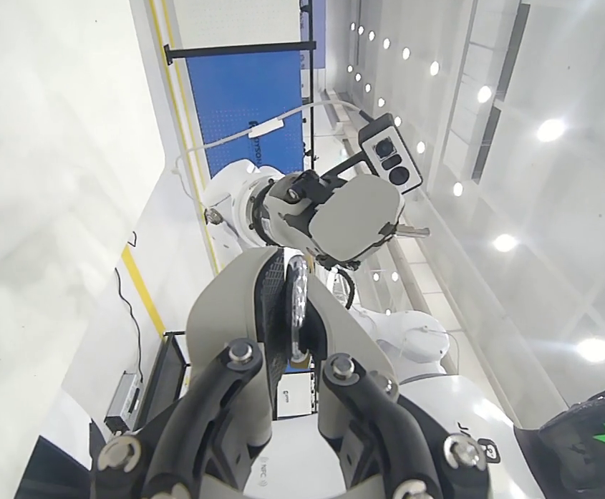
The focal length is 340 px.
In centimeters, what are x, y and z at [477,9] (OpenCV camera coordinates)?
(293.9, -402.4, 590.9)

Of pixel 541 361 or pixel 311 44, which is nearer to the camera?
pixel 311 44

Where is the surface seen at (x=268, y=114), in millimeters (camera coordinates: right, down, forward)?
(-283, -1110, 2930)

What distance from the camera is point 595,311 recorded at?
461.7 cm

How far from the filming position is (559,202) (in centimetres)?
498.7

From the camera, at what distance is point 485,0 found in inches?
225.97

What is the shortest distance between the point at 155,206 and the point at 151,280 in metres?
0.52

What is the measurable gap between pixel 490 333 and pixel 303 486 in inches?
252.59

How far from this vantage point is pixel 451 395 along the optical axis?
20.06 inches

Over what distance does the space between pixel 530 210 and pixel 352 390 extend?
644.3 centimetres

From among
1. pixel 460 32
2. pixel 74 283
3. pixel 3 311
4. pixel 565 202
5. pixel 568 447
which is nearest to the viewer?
pixel 3 311

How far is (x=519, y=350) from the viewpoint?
5.29 metres

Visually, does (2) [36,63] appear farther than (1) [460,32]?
No

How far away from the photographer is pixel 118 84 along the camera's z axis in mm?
531

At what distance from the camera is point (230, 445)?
0.08 meters

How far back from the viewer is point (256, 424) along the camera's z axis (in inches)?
3.63

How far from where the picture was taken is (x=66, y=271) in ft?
1.23

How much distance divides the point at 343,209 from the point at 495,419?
48.5cm

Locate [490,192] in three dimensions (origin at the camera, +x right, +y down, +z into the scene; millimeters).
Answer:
(3294, -1005, 6087)

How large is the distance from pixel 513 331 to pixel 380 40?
679.9 centimetres

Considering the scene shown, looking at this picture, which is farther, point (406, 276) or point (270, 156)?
point (406, 276)

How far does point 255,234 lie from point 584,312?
597.3 cm

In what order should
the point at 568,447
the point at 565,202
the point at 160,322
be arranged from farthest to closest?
the point at 565,202
the point at 160,322
the point at 568,447
